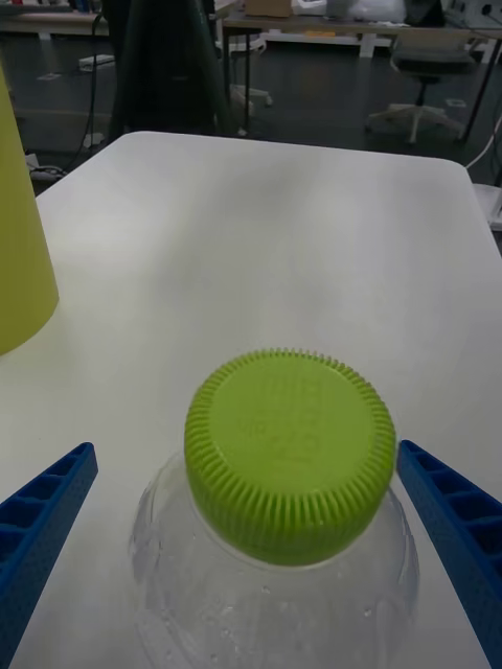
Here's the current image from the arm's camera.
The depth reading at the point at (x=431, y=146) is 287.3 centimetres.
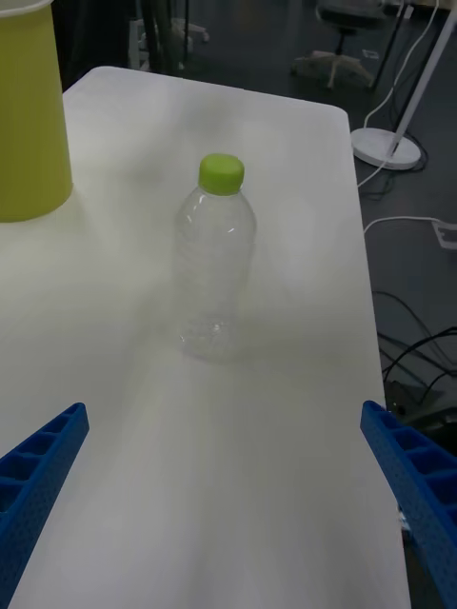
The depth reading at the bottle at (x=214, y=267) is 28.9 centimetres.
